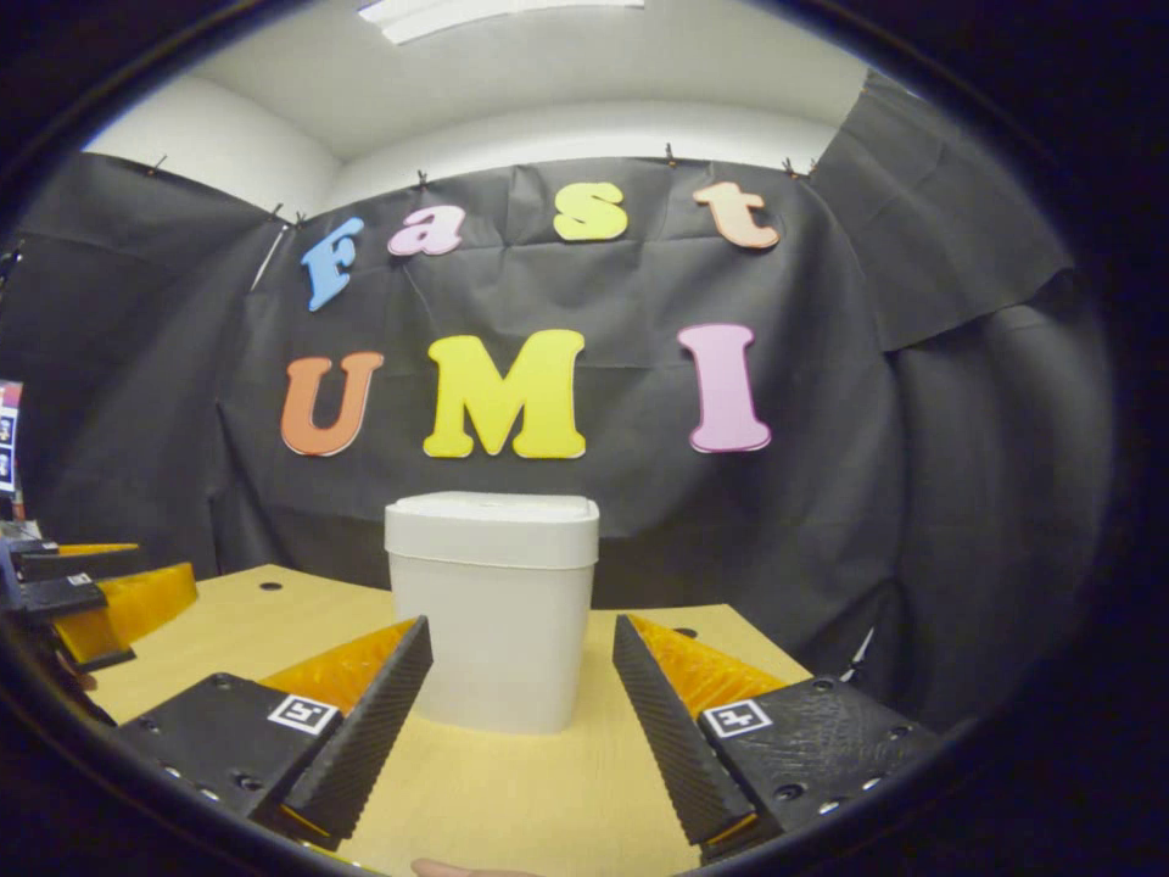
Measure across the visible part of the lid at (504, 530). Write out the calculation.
Physical size ~ 19.2 cm
Edges: (384, 526), (599, 534)
Size in the image = sqrt((599 - 384)**2 + (534 - 526)**2) = 215 px
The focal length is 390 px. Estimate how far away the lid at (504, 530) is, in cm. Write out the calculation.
Distance = focal length * physical size / size in the image = 390 * 19.2 / 215 = 34.8 cm
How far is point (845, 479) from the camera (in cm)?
61.9
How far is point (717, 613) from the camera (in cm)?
65.7
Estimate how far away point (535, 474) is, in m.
0.786
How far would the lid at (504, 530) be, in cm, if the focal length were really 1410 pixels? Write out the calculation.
Distance = focal length * physical size / size in the image = 1410 * 19.2 / 215 = 125.9 cm
